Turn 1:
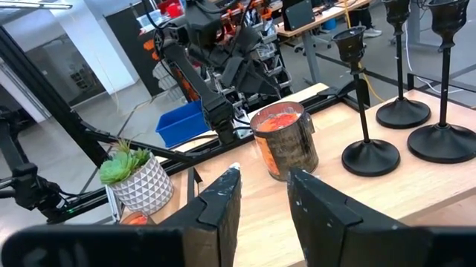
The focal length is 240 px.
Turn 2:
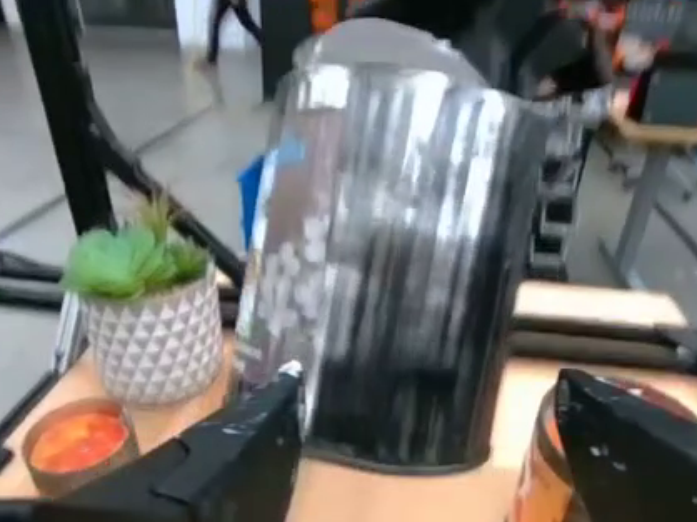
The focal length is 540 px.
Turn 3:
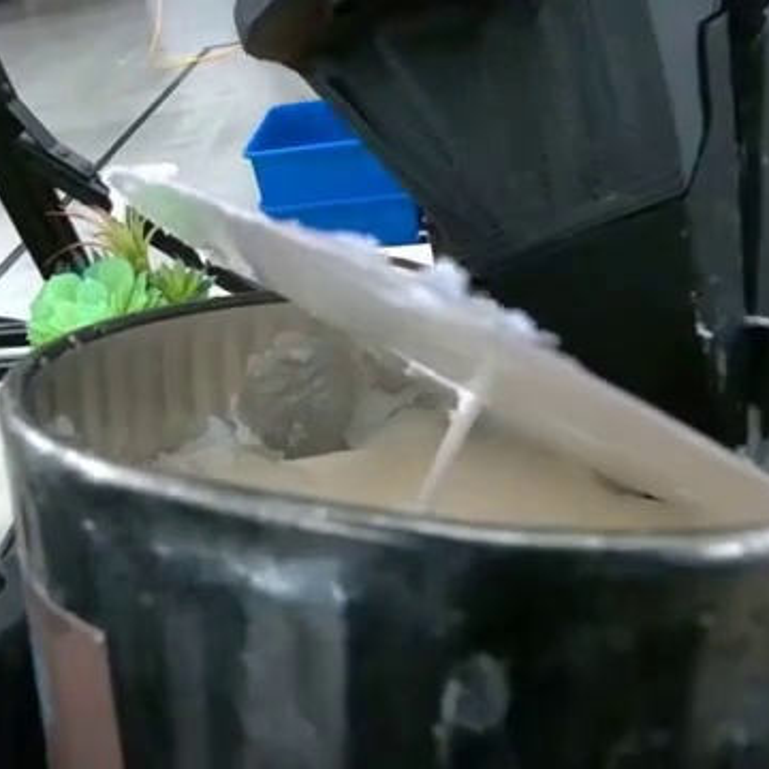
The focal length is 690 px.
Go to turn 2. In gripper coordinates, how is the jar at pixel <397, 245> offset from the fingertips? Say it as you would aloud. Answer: one centimetre left, three centimetres up, two centimetres forward
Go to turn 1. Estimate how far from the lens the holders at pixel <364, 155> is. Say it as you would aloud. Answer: thirty centimetres
